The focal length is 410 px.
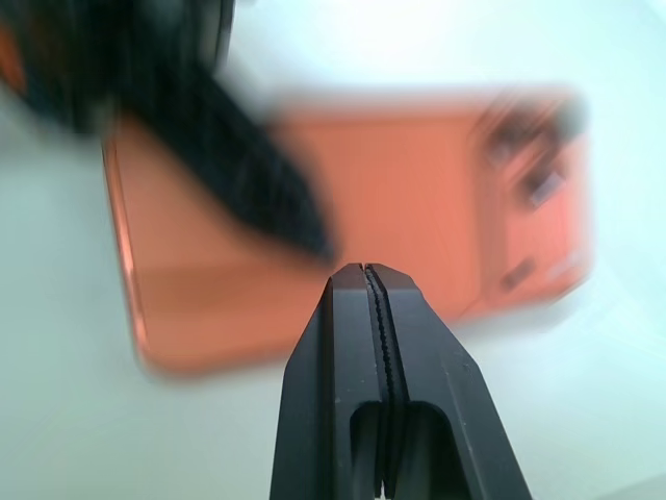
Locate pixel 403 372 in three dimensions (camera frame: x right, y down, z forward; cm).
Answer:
(1.1, 1.8, 6.1)

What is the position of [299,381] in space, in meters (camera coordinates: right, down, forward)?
(-0.004, 0.020, 0.063)

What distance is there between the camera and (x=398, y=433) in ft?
0.199

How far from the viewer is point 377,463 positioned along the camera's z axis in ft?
0.205

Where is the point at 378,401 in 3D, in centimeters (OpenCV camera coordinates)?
(0.7, 2.1, 5.7)

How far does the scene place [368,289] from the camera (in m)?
0.078

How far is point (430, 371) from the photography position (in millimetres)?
61

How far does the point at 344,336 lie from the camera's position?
0.066 meters

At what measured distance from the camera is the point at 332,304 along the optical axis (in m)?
0.072

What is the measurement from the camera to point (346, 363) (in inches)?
2.42

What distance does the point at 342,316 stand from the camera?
0.228 ft

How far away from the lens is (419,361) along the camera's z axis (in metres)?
0.062
